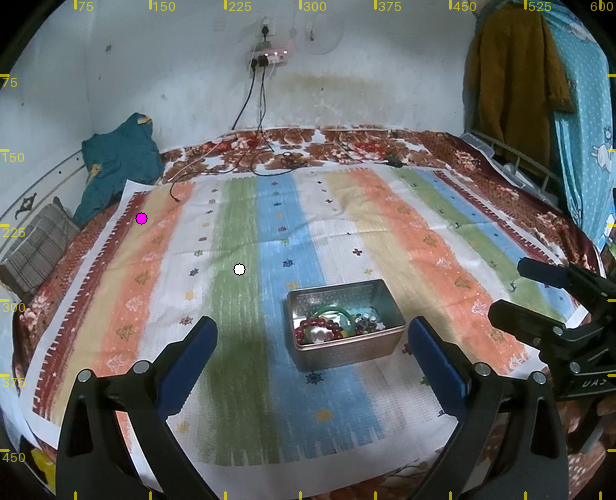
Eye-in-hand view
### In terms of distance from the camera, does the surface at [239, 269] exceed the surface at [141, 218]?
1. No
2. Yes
1

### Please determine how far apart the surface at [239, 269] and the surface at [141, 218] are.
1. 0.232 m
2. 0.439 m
2

